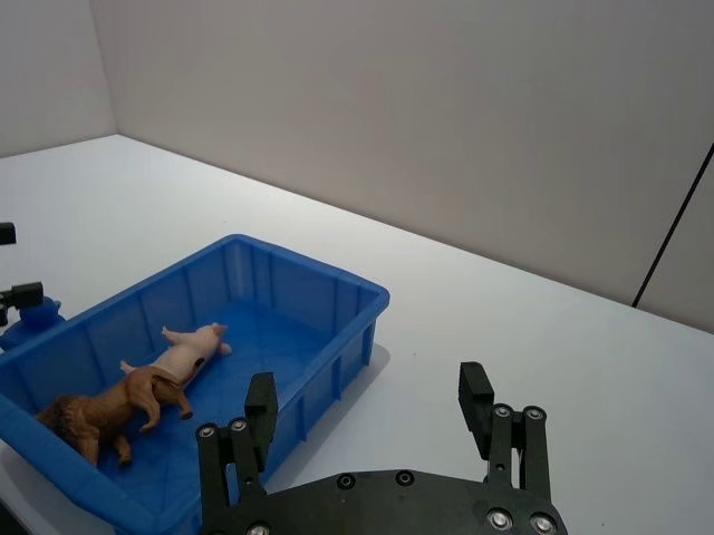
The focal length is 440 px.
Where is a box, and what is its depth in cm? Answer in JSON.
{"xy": [302, 280], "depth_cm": 40.8}
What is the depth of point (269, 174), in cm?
71.8
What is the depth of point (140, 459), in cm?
30.3
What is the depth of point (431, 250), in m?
0.57
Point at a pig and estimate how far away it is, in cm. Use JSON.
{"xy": [184, 354], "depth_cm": 34.8}
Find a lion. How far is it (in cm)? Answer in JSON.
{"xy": [113, 407], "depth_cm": 29.5}
